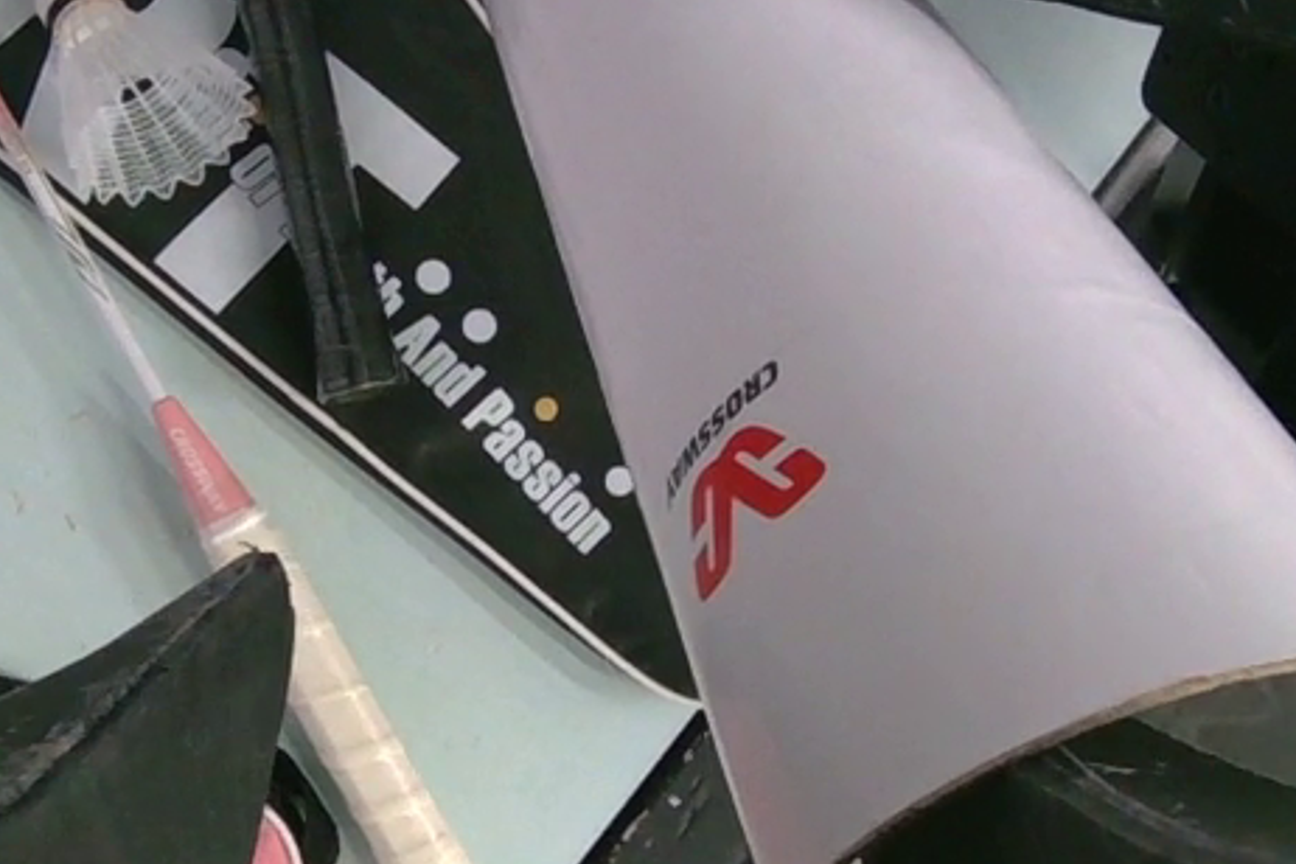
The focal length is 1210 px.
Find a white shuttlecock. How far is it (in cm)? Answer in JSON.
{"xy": [158, 102], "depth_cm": 42.4}
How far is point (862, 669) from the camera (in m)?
0.102
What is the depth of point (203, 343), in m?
0.428
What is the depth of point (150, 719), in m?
0.101
